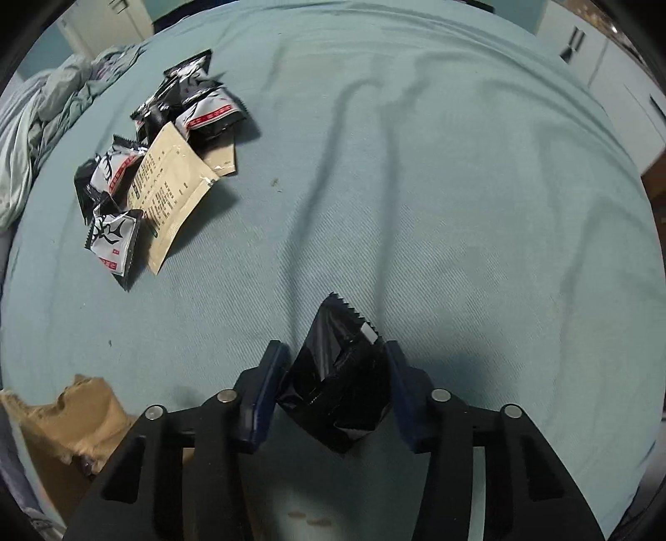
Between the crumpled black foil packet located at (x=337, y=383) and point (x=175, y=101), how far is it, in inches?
10.3in.
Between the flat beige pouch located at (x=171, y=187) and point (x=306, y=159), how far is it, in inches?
3.9in.
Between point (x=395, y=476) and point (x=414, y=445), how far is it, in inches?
3.3in.
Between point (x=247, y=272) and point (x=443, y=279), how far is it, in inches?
4.7in.
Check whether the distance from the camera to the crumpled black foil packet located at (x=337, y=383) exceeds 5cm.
Yes.
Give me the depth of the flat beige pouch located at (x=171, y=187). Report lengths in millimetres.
147mm.
